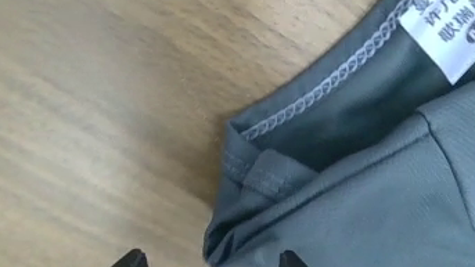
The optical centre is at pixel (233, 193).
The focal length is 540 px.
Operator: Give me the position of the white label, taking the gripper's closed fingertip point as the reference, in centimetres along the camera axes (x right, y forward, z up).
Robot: (7.4, 0.8, 7.3)
